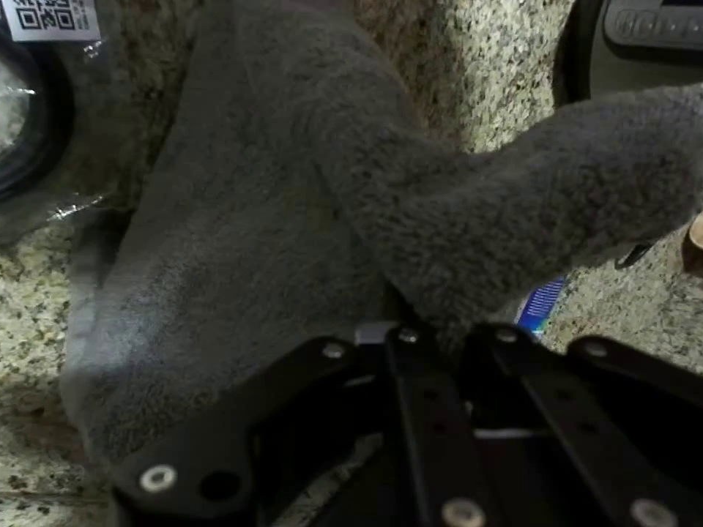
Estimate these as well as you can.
Q1. I need the actual distance from the spot at (562, 197) to the spot at (394, 216), not the on-screen one.
A1. 4.2 cm

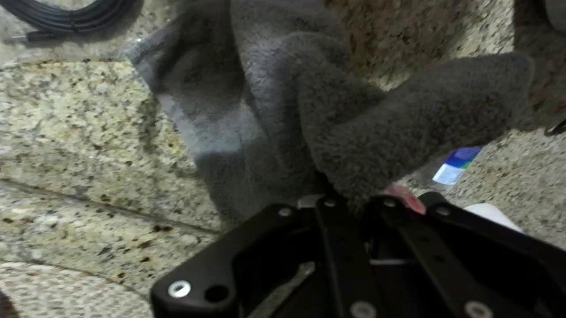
Q2. I need the actual distance from the spot at (7, 189) to the spot at (329, 255), not the on-screen one.
A2. 33.8 cm

